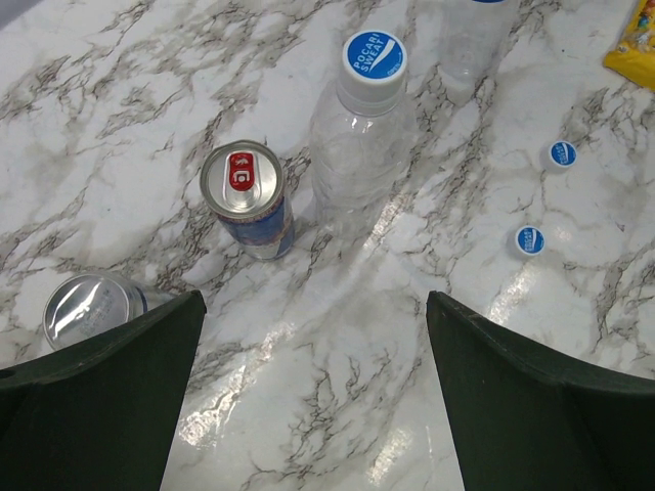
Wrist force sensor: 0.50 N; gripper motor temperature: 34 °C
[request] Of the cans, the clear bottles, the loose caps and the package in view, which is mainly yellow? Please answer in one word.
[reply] Package
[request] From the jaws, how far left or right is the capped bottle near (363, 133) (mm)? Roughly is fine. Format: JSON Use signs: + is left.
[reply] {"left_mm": -23}
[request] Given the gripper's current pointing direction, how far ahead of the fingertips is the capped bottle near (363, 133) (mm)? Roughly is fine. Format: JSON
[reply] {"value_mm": 91}
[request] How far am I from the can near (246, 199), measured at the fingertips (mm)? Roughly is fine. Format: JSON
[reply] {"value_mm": 113}
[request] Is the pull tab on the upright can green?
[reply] No, the pull tab on the upright can is red.
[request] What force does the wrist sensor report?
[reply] The wrist sensor reports a force of 0.50 N.
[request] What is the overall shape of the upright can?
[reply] A cylinder
